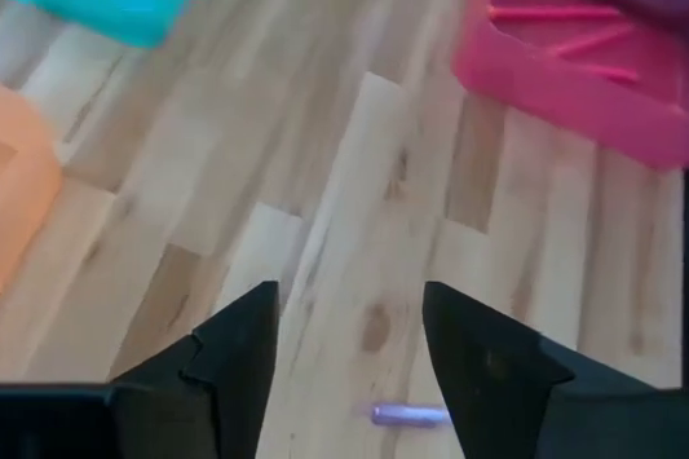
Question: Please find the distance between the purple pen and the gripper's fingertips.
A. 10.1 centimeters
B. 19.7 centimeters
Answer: B. 19.7 centimeters

